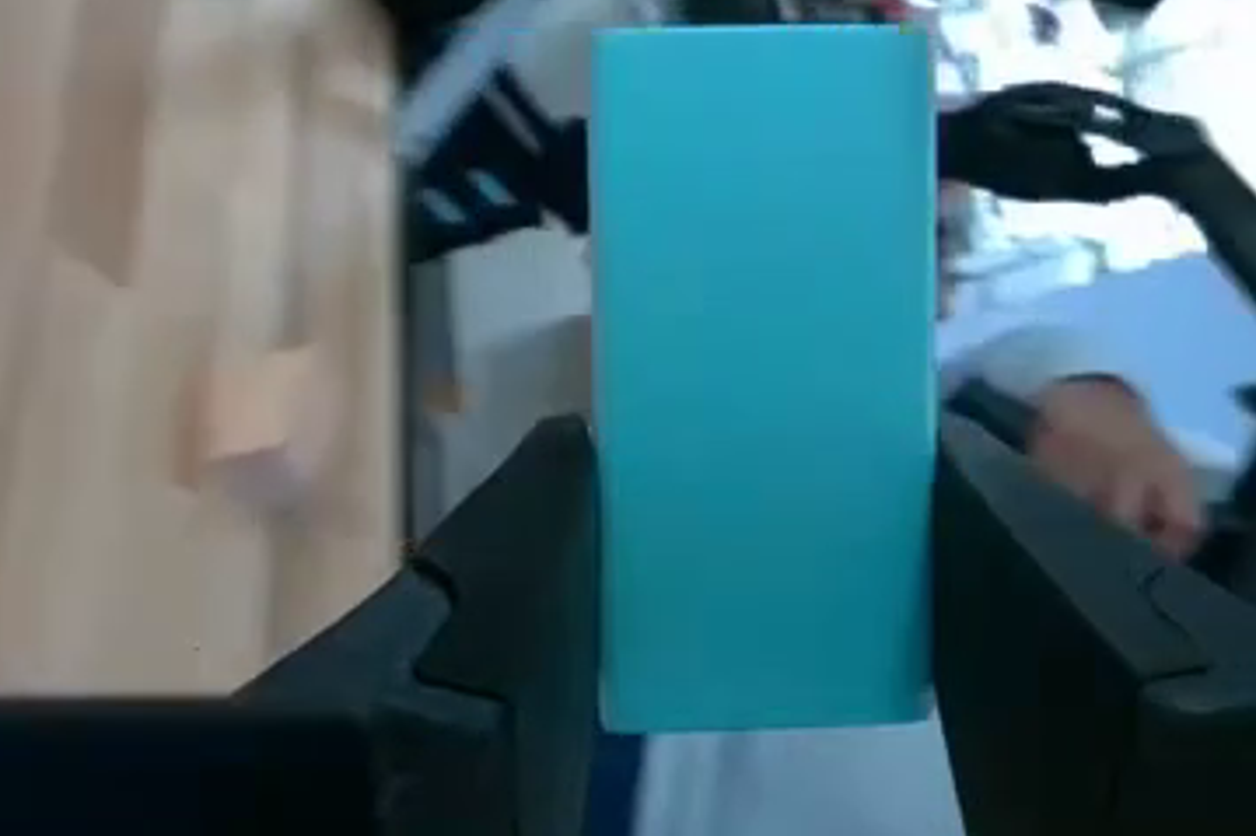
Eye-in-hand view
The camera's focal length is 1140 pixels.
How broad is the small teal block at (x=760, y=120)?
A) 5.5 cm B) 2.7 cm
B)
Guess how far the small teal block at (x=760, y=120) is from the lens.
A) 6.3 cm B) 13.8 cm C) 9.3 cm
C)
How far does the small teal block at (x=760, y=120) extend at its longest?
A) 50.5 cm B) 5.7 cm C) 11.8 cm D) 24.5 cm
B)
